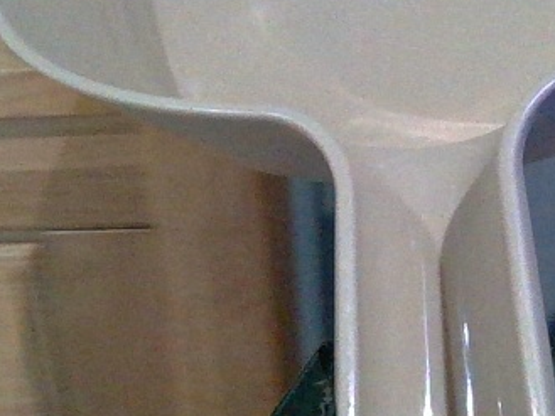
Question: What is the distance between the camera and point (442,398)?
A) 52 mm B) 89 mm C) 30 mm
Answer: B

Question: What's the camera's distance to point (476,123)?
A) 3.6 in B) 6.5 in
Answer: B

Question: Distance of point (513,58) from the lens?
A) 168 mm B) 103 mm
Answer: A

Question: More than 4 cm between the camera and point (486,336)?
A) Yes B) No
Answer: A

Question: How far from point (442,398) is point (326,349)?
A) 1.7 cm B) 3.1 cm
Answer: A

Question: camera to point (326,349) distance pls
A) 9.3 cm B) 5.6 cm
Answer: A

